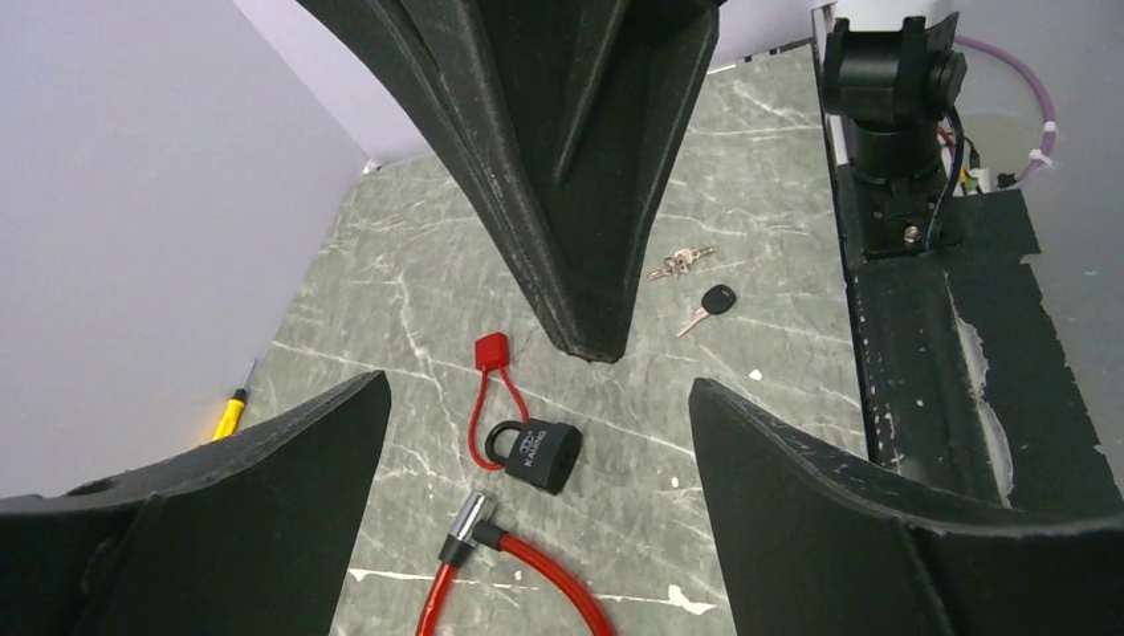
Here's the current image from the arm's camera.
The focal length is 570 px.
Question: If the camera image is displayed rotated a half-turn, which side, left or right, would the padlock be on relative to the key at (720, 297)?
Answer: right

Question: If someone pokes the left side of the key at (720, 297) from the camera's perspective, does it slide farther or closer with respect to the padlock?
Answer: farther

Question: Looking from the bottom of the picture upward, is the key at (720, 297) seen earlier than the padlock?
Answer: no

